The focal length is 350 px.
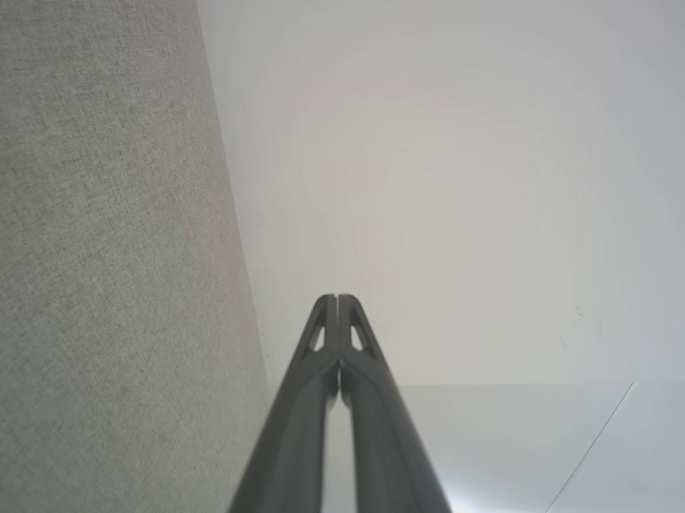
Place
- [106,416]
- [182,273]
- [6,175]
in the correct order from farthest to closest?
[182,273] → [106,416] → [6,175]

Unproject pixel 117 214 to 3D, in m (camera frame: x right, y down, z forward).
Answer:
(-0.127, -0.023, 0.195)

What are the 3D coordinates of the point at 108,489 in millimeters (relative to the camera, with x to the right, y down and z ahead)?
(-129, 128, 189)

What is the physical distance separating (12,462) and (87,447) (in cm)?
4.0

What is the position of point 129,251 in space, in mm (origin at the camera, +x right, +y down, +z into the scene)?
(-126, -3, 205)

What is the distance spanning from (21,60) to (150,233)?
0.111 m

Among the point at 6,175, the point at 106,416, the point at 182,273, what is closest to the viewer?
the point at 6,175

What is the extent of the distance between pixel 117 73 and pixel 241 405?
1.105 ft

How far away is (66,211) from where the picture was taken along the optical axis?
0.532 feet

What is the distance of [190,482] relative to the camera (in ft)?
0.894

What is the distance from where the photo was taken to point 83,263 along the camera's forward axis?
17.2 cm

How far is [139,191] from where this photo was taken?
214 mm

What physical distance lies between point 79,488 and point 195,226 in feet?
0.592

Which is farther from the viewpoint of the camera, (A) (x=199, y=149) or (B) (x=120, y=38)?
(A) (x=199, y=149)

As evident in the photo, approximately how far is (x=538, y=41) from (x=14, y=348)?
51.4 centimetres

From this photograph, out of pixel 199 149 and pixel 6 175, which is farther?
pixel 199 149

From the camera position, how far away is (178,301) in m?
0.253

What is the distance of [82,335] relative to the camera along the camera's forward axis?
17.2cm

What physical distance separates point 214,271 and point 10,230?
18.1cm

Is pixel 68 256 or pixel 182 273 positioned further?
pixel 182 273

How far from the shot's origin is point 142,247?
217 mm

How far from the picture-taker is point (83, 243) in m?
0.173

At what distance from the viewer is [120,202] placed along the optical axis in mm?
197
